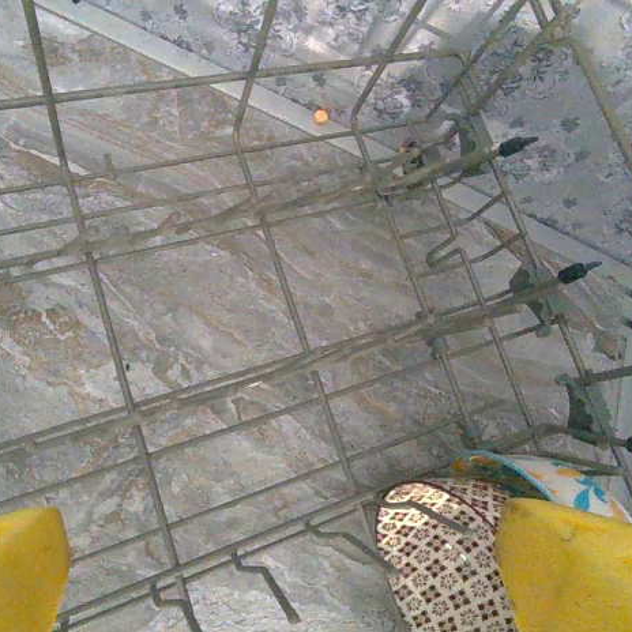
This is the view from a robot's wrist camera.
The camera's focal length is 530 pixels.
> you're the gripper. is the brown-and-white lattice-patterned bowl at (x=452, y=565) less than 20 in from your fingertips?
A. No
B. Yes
B. Yes
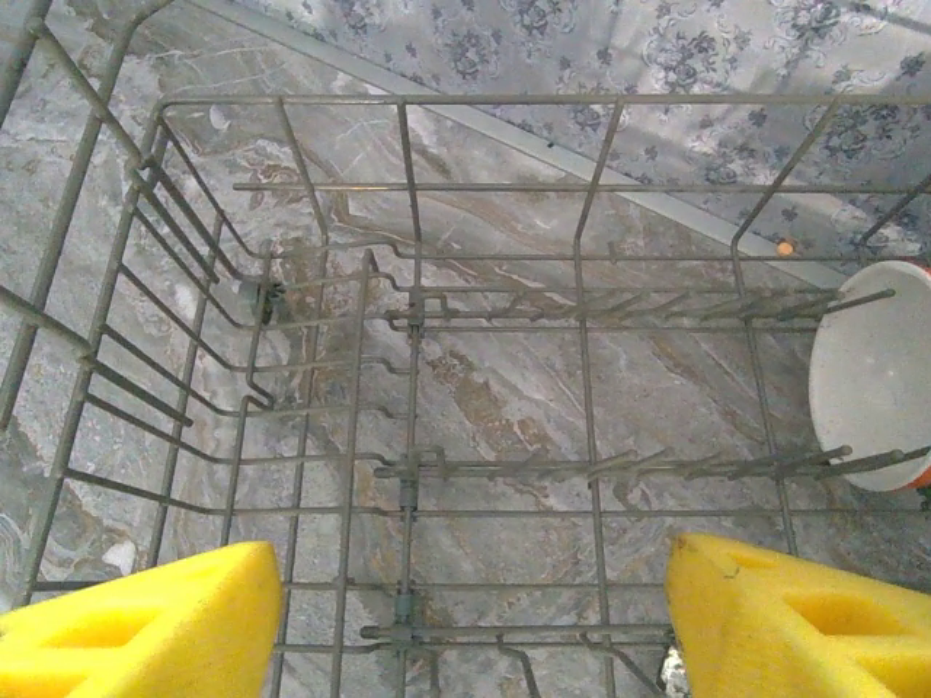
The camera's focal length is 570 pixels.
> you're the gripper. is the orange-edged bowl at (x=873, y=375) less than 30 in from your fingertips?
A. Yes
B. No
A. Yes
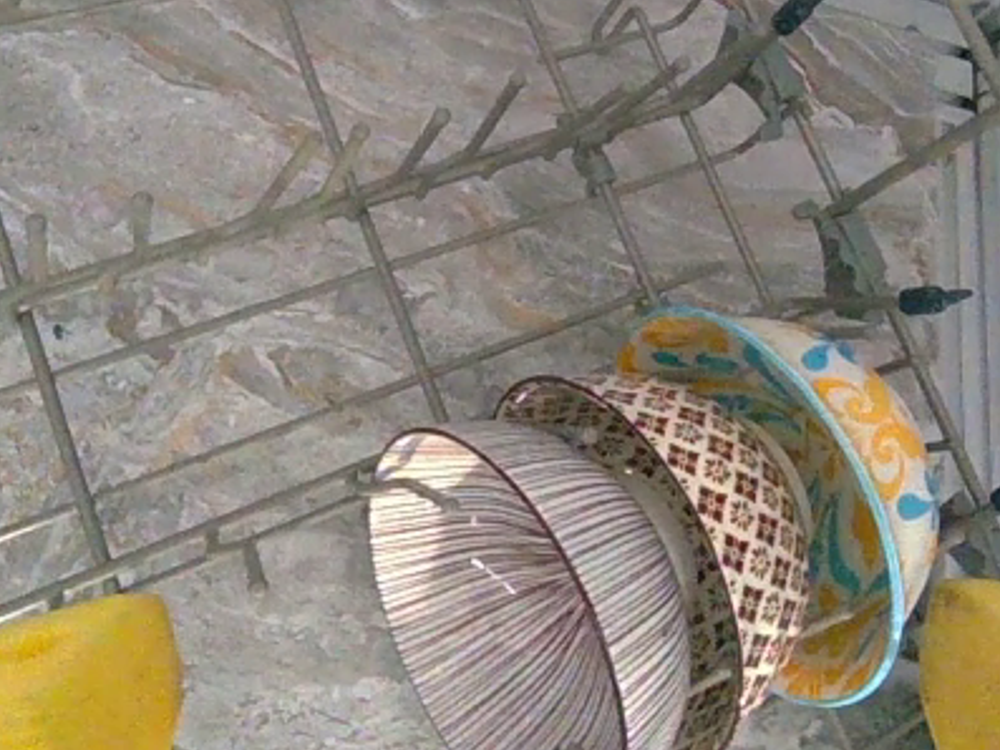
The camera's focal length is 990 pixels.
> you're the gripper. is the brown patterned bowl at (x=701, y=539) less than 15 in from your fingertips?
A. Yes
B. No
A. Yes
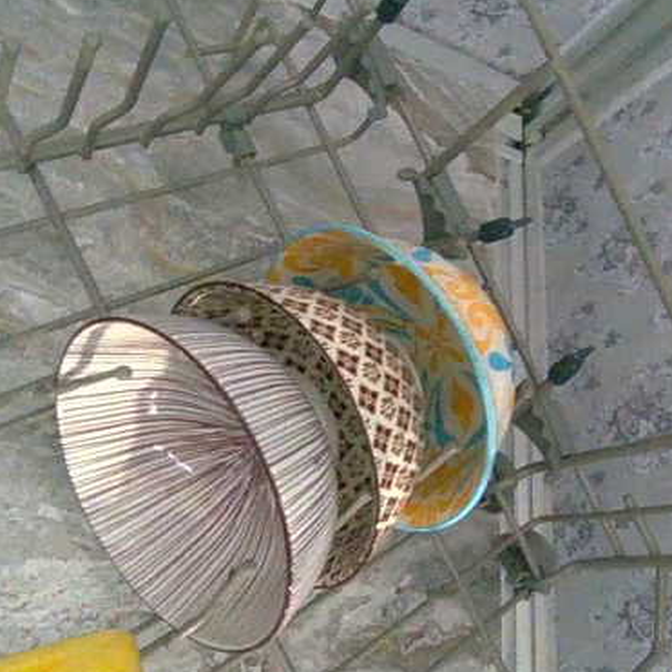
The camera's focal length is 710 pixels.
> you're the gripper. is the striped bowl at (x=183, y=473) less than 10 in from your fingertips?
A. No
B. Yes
B. Yes
